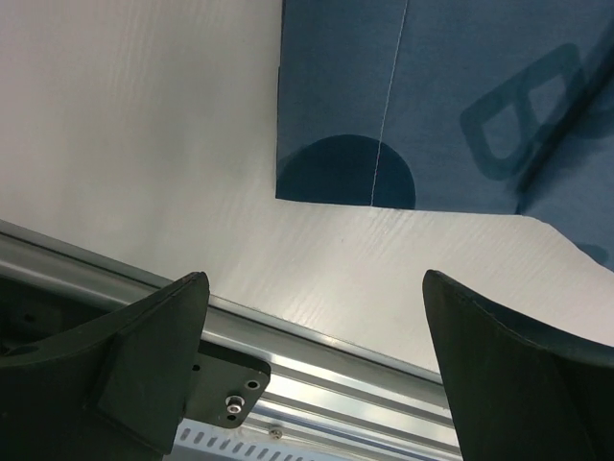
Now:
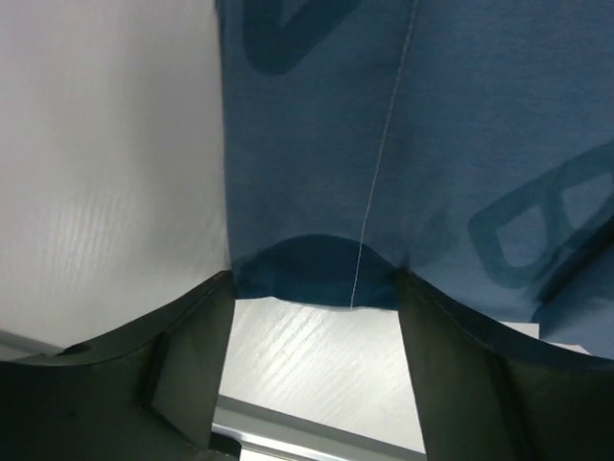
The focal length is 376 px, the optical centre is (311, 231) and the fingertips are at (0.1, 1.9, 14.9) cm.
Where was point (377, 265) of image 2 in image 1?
[392, 163]
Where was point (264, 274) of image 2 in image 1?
[302, 174]
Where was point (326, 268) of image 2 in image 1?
[352, 166]
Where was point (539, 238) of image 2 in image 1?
[515, 133]
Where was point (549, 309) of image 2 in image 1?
[527, 193]
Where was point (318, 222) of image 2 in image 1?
[347, 122]
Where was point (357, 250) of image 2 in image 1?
[376, 148]
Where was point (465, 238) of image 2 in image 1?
[458, 131]
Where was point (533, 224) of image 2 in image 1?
[509, 120]
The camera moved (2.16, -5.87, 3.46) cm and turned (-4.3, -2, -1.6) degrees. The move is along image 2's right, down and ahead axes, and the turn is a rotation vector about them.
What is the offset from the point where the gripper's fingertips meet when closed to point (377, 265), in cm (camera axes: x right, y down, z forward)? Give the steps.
In image 1: (392, 163)
Lens distortion: small
Without the rotation = (392, 163) rotated by (4.3, 2, 1.6) degrees = (410, 135)
Shift in y = 135 − 265 = -130 px
Pixels from centre = 135 − 231 = -96 px
Depth = (focal length × move down − pixels from centre × move ahead) ÷ shift = (376 × (-5.87) − (-96) × 3.46) ÷ (-130) = (-2207.12 − (-332.16)) ÷ (-130) = -1874.96 ÷ (-130) = 14.4 cm
Right of the camera = (x − centre x) × depth ÷ focal length = (377 − 311) × 14.4 ÷ 376 = 2.5 cm
Down from the camera = (y − centre y) × depth ÷ focal length = (265 − 231) × 14.4 ÷ 376 = 1.3 cm
From the fingertips = (right, down, depth) − fingertips = (2.5, 1.3, 14.4) − (0.1, 1.9, 14.9) = (2.4, -0.6, -0.5) cm
Would the fingertips close on that exact spot? maybe
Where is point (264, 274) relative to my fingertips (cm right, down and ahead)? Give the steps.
In image 1: (302, 174)
Lens distortion: small
Without the rotation = (302, 174) rotated by (4.3, 2, 1.6) degrees = (317, 145)
Shift in y = 145 − 274 = -129 px
Pixels from centre = 145 − 231 = -86 px
Depth = (focal length × move down − pixels from centre × move ahead) ÷ shift = (376 × (-5.87) − (-86) × 3.46) ÷ (-129) = (-2207.12 − (-297.56)) ÷ (-129) = -1909.56 ÷ (-129) = 14.8 cm
Right of the camera = (x − centre x) × depth ÷ focal length = (264 − 311) × 14.8 ÷ 376 = -1.9 cm
Down from the camera = (y − centre y) × depth ÷ focal length = (274 − 231) × 14.8 ÷ 376 = 1.7 cm
From the fingertips = (right, down, depth) − fingertips = (-1.9, 1.7, 14.8) − (0.1, 1.9, 14.9) = (-2.0, -0.2, -0.1) cm
Would the fingertips close on that exact spot? yes
